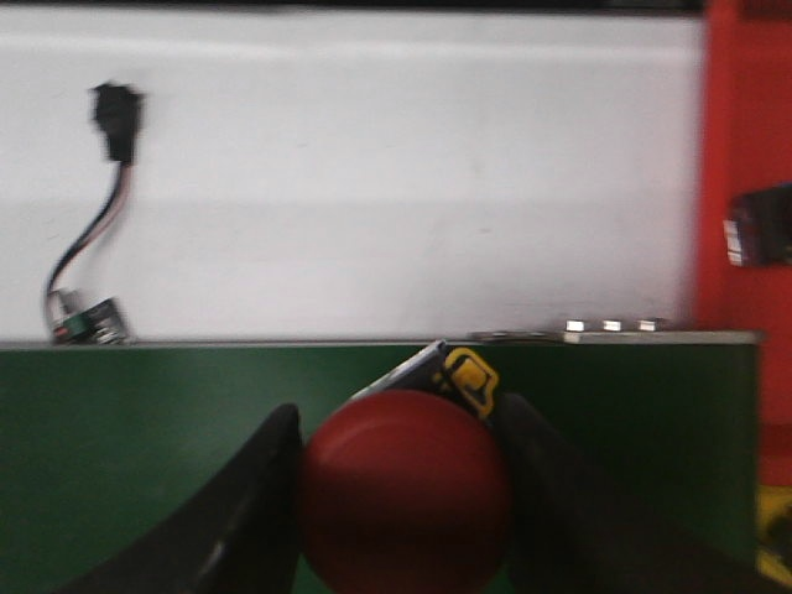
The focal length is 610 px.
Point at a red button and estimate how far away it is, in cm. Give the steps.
Position in the image: (404, 491)
Edge pixels: (301, 491), (509, 491)
Size in the image = 509 - 301 = 208 px
Physical size ≈ 3.2 cm
Depth = focal length × physical size / size in the image = 610 × 3.2 / 208 = 9.4 cm
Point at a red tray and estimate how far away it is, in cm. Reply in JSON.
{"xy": [744, 161], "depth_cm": 30.9}
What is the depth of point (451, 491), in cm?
9.0
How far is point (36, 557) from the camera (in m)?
0.244
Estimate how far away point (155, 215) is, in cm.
32.3
